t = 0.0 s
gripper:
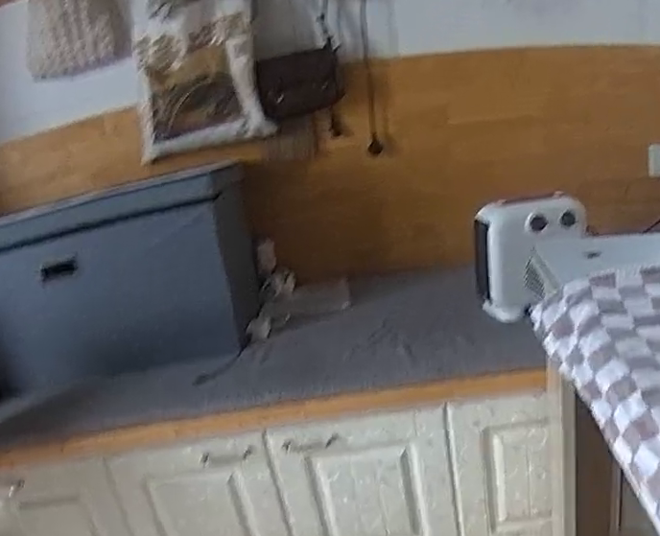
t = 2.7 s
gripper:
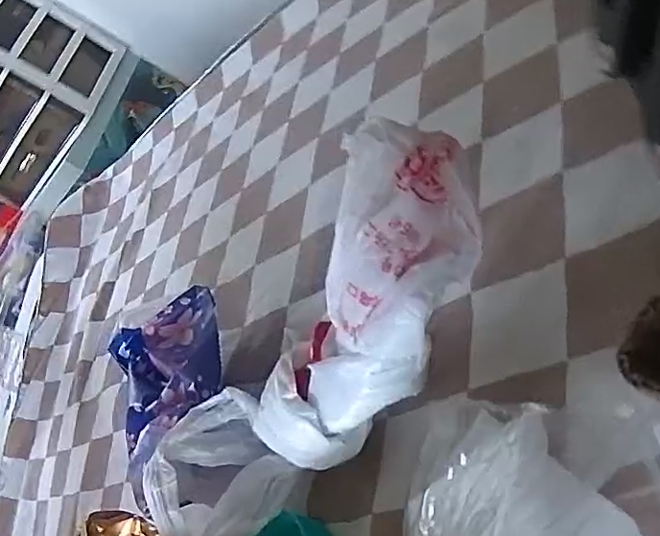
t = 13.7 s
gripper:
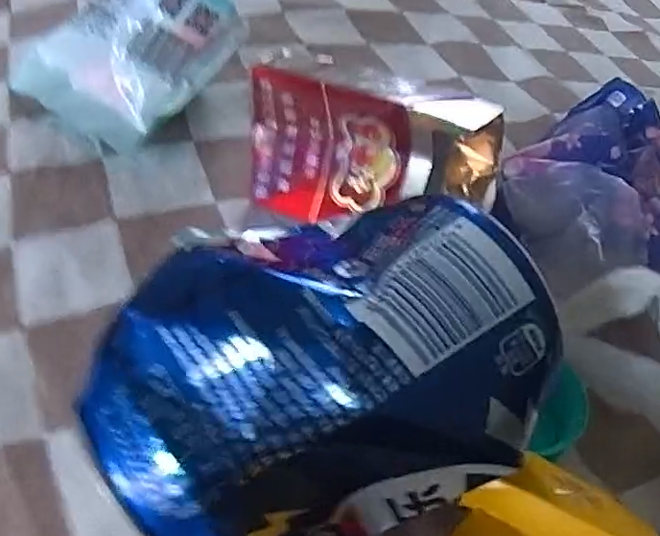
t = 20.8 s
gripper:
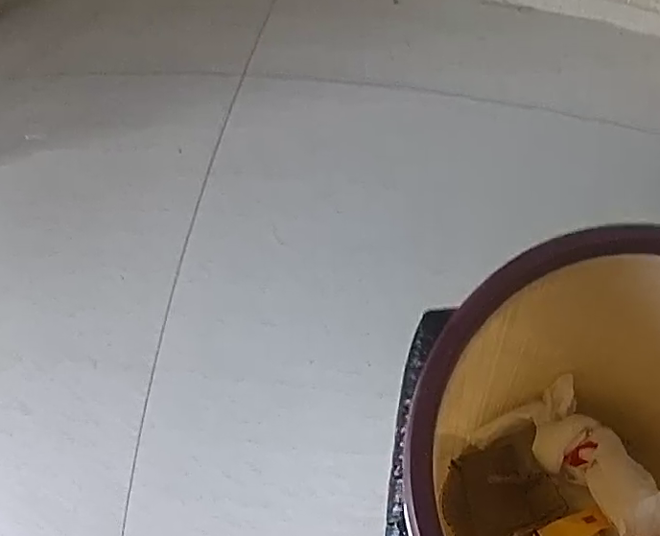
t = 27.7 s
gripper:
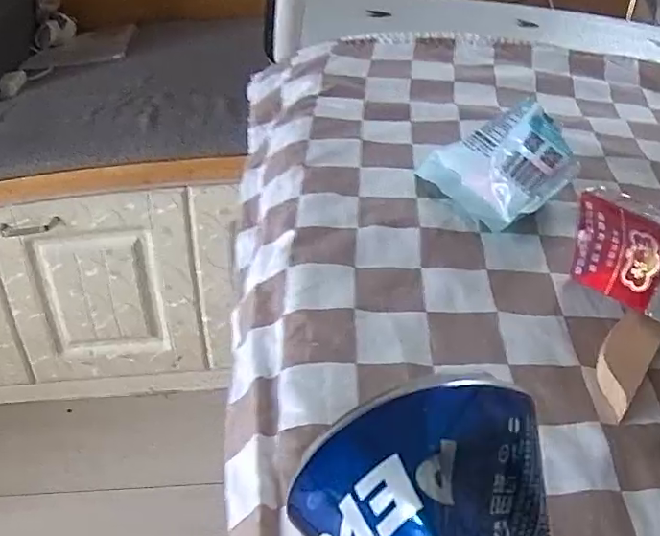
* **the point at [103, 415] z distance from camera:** 1.3 metres
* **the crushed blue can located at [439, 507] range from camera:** 0.1 metres
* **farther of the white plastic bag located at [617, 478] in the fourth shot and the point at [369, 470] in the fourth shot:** The point at [369, 470] in the fourth shot
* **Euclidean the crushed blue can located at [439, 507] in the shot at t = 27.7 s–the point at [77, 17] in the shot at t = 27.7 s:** 1.5 metres
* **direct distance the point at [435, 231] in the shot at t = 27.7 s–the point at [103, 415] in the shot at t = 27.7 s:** 1.0 metres
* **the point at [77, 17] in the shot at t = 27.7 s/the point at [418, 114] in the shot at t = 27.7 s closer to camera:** The point at [418, 114] in the shot at t = 27.7 s
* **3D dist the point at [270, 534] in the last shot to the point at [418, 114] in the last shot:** 0.4 metres
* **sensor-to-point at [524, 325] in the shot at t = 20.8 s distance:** 0.4 metres
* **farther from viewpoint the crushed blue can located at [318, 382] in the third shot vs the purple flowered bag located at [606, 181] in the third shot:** The purple flowered bag
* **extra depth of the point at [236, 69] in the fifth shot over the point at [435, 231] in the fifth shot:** 0.8 metres
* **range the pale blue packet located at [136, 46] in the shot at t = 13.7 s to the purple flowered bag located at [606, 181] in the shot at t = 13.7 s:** 0.2 metres
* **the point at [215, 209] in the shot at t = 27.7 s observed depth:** 1.1 metres
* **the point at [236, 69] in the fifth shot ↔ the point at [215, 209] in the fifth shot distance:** 0.3 metres
